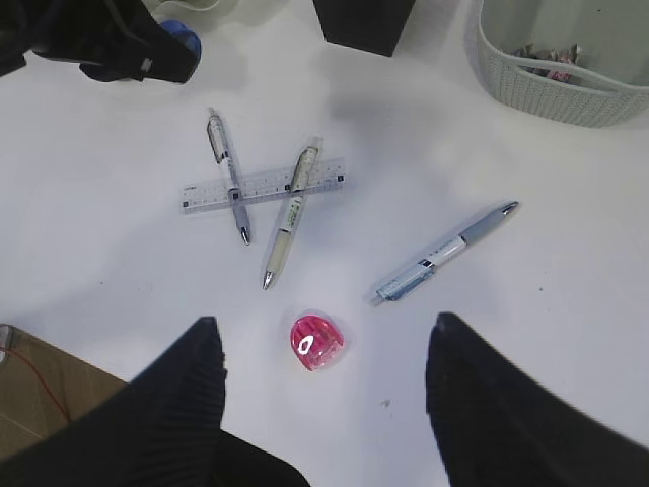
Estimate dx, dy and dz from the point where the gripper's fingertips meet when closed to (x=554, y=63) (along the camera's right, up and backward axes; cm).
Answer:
(15.7, 13.5, -22.3)

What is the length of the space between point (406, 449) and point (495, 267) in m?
0.160

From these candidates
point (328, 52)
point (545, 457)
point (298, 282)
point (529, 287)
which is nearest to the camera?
point (545, 457)

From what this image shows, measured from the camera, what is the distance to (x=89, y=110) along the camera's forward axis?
21.31 inches

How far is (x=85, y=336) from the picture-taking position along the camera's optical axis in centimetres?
47.1

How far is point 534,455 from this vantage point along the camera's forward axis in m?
0.066

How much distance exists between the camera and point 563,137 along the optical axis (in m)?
0.427

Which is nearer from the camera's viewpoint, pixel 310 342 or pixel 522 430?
pixel 522 430

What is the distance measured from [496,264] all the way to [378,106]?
181 millimetres

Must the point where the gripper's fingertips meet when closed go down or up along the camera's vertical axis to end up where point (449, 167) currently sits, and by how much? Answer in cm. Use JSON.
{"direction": "up", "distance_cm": 7.5}

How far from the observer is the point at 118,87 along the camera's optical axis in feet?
1.775

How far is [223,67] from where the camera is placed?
520mm

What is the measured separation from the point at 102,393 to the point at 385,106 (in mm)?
1140

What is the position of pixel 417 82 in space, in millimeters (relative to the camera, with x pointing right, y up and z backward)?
(86, 133, -469)

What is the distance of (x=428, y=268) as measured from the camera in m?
0.410

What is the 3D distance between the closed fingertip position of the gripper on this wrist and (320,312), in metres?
0.312

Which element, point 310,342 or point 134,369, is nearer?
point 310,342

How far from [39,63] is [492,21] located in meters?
0.493

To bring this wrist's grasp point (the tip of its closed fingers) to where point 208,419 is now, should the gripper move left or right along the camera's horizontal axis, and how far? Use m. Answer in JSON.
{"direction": "left", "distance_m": 0.023}

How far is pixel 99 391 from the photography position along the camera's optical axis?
1.267 m

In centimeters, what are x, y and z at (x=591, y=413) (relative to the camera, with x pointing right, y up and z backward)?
(19.4, -13.9, -36.7)

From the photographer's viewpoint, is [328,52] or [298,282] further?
[328,52]

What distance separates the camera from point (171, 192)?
492 millimetres

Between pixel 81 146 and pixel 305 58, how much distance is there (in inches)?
10.01

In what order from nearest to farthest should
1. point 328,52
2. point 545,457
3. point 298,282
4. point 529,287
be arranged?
point 545,457, point 529,287, point 298,282, point 328,52

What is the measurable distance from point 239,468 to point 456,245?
25.8 centimetres

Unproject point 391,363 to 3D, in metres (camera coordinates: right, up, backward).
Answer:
(0.053, -0.114, -0.406)
